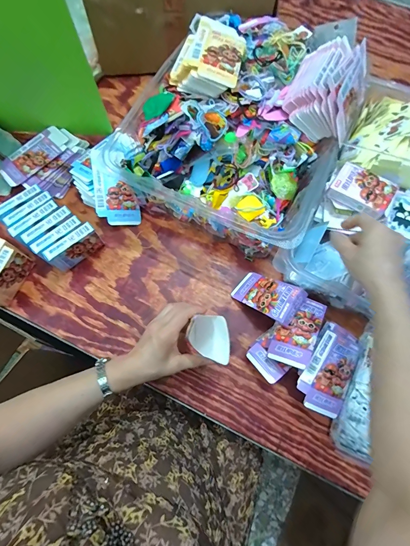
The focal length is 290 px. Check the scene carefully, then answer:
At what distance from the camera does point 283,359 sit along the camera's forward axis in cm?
45.7

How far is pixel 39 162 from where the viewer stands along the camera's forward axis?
60.1 cm

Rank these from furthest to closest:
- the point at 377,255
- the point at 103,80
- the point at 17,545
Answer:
the point at 103,80, the point at 377,255, the point at 17,545

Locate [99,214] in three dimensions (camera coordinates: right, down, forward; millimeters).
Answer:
(-206, -114, 569)

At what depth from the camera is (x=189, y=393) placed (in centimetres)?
49.2

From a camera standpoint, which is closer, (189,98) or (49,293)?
(189,98)

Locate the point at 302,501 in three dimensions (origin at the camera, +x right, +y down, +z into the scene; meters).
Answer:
(0.327, 0.767, 0.976)

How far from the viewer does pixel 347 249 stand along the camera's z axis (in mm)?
391

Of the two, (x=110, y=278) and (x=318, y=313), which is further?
(x=110, y=278)

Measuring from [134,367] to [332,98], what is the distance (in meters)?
0.494

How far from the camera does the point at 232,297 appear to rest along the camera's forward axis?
546 mm

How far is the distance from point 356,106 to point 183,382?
57.0cm

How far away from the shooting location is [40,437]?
353mm

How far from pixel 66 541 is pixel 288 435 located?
0.360 metres

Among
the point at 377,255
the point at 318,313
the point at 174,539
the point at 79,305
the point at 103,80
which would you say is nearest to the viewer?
the point at 174,539

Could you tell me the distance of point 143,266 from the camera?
0.567 m

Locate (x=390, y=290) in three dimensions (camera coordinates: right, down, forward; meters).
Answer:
(0.209, 0.020, 0.328)

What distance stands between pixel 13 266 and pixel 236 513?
1.783ft

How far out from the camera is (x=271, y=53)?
1.653 feet

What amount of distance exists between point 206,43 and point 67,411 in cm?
59.2

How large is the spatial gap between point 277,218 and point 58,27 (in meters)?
0.513

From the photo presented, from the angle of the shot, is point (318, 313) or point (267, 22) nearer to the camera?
point (318, 313)

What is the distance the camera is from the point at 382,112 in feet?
1.775
